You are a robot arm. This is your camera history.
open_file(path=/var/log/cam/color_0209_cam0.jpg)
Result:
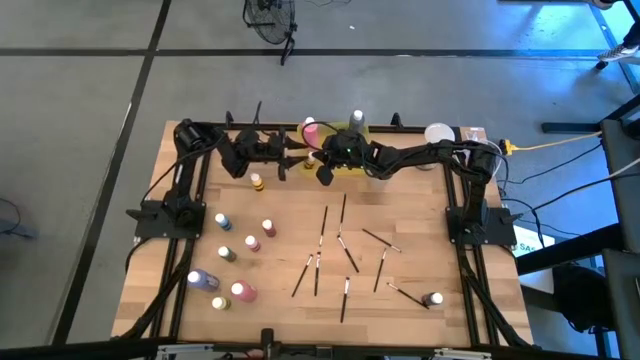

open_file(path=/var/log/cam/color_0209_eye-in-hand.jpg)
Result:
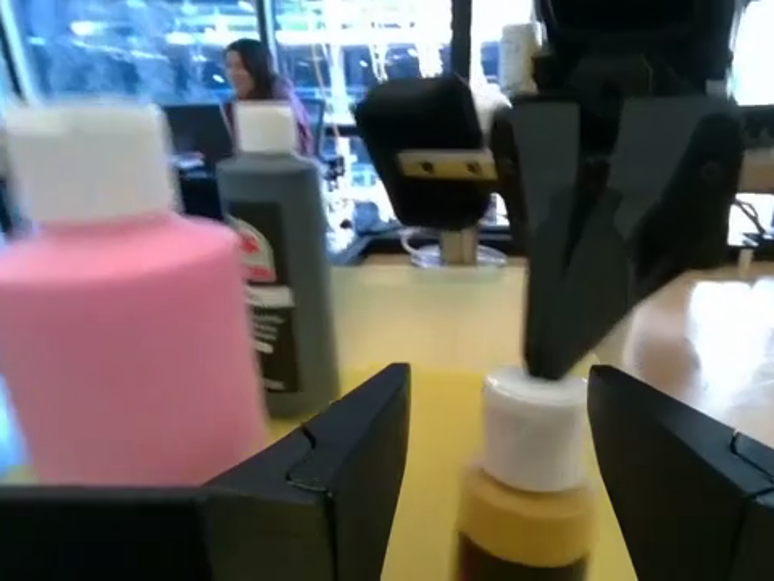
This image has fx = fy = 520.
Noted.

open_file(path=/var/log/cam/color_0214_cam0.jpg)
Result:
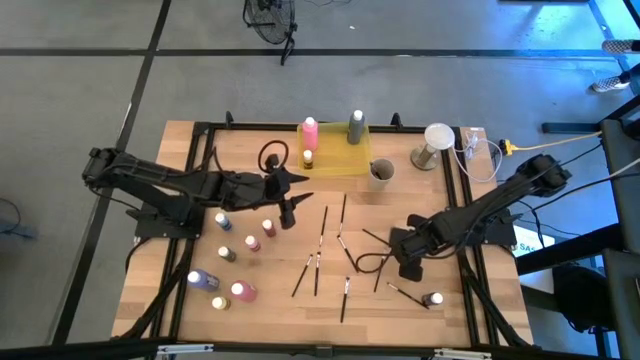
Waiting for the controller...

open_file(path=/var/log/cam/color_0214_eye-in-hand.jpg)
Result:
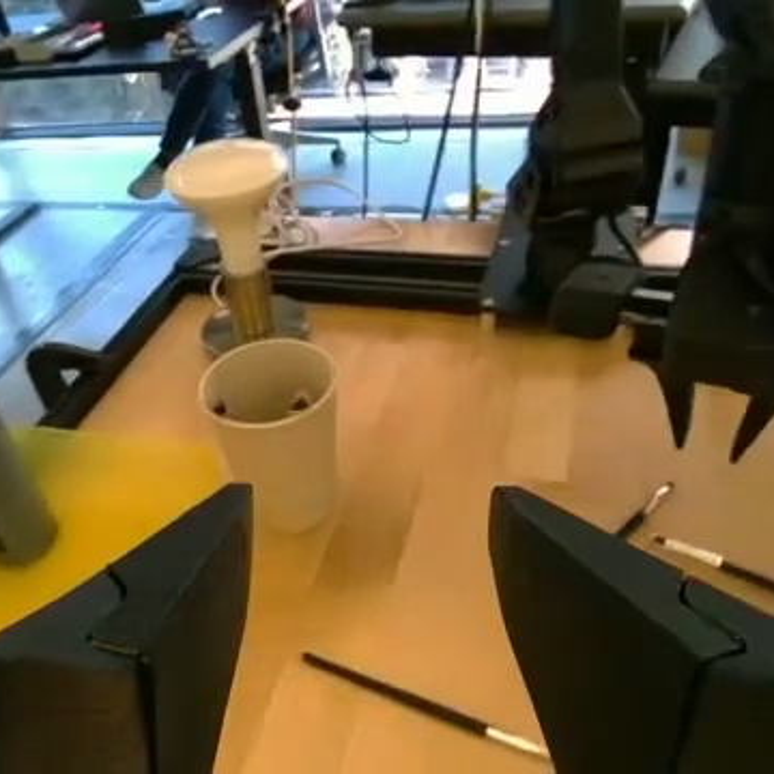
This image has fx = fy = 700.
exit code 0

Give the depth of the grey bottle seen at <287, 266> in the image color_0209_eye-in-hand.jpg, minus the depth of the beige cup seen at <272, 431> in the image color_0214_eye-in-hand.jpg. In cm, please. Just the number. -13
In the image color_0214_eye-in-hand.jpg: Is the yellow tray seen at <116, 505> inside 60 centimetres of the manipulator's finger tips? yes
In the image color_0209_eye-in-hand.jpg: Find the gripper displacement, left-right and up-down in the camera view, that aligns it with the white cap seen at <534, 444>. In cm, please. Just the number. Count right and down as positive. [1, 1]
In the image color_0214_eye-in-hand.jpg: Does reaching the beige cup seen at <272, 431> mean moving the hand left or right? left
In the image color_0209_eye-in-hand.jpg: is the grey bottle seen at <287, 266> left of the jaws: yes
